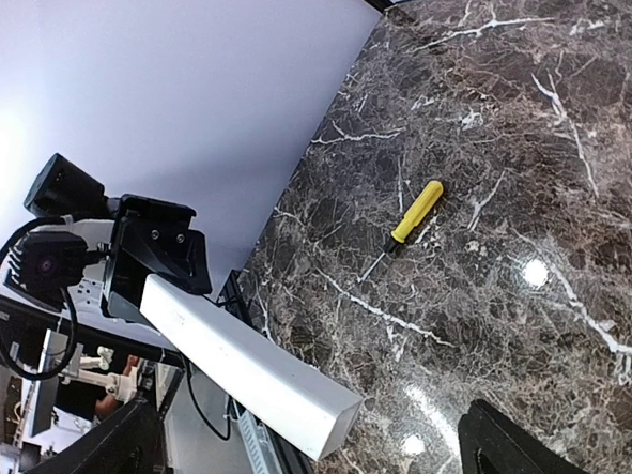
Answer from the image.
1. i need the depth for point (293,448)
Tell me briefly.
I'd say 17.4in.
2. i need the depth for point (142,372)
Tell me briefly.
I'd say 48.6in.
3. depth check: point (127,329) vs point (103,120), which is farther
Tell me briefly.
That would be point (127,329).
